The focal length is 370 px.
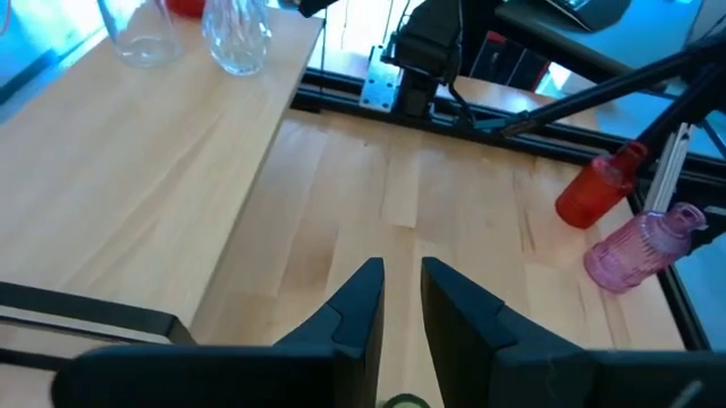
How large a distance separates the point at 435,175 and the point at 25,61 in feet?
7.303

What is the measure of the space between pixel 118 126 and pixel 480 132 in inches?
18.41

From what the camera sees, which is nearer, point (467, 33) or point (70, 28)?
point (467, 33)

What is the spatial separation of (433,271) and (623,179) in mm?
460

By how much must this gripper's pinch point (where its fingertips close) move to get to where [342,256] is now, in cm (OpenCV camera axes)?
(-3.8, 3.7, 31.2)

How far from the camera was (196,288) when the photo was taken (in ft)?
0.735

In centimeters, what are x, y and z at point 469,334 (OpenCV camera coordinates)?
(1.9, 2.4, 6.8)

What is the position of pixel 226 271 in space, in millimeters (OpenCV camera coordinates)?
(-149, 68, 389)

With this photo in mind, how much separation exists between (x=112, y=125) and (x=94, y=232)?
0.345 ft

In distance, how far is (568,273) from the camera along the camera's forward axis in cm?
45.8

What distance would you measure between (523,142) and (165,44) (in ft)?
1.633

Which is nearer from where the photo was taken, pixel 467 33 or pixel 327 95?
pixel 327 95

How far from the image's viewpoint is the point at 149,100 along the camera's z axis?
1.038ft

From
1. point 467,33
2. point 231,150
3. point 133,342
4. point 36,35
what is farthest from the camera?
point 36,35

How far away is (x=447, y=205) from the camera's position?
19.42 inches

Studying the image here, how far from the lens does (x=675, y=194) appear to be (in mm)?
590

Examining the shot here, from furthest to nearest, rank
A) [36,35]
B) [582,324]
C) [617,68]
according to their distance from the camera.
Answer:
[36,35]
[617,68]
[582,324]

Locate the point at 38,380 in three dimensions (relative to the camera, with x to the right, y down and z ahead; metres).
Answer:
(-0.276, 0.145, 0.306)

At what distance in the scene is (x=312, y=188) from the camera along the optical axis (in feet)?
1.558

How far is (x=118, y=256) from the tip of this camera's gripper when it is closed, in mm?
204

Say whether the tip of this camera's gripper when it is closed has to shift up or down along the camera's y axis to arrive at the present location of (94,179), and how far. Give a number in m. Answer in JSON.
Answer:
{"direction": "up", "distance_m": 0.039}

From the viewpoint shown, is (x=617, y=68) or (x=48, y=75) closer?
(x=617, y=68)

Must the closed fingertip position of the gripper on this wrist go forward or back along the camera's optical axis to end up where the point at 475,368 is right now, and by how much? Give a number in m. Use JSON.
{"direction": "back", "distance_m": 0.044}

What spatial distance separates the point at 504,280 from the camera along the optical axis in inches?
17.21

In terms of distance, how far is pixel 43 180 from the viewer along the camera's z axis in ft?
0.828

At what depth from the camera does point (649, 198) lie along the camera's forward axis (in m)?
0.530

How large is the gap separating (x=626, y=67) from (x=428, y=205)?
1.681 ft
